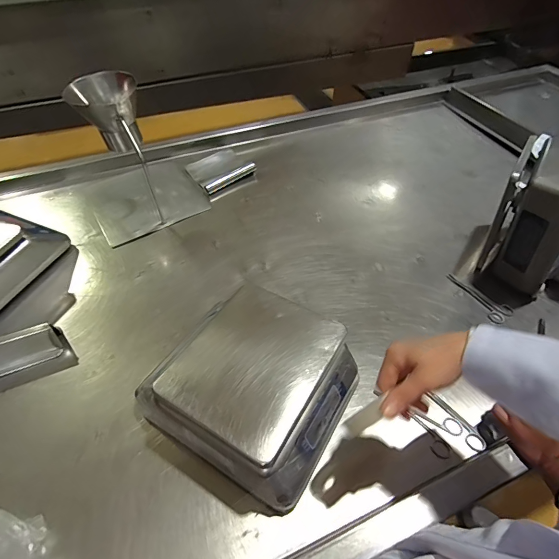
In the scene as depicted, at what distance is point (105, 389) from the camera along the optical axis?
60.5 centimetres

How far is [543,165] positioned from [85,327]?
0.89 m

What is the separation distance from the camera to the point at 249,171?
981mm

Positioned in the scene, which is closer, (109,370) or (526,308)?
(109,370)

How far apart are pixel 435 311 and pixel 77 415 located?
2.171 feet

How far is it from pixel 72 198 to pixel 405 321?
86.3cm

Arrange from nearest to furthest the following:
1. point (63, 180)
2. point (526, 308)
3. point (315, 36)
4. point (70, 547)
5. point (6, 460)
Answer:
1. point (70, 547)
2. point (6, 460)
3. point (526, 308)
4. point (63, 180)
5. point (315, 36)

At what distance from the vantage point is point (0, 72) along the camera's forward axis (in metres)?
1.25

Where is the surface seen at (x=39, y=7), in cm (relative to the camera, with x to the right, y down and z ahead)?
(-77.8, -88.1, 116.9)

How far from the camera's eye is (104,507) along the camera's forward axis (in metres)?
0.50

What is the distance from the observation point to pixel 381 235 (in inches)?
33.29

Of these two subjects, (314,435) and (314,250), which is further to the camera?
(314,250)

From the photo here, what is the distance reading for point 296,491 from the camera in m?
0.47

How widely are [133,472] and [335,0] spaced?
1.69m

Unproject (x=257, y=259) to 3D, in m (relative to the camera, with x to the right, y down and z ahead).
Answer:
(-0.049, -0.044, 0.802)

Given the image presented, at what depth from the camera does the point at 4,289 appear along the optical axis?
2.306 feet

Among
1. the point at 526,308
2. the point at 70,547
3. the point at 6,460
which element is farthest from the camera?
the point at 526,308

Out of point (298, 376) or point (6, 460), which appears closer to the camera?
point (298, 376)

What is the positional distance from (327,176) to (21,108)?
1.19 metres

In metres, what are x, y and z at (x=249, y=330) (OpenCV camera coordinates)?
(-0.043, 0.074, 0.530)

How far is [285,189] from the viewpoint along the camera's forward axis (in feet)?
3.09

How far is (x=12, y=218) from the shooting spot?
0.82 m

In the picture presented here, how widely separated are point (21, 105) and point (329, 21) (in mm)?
1235
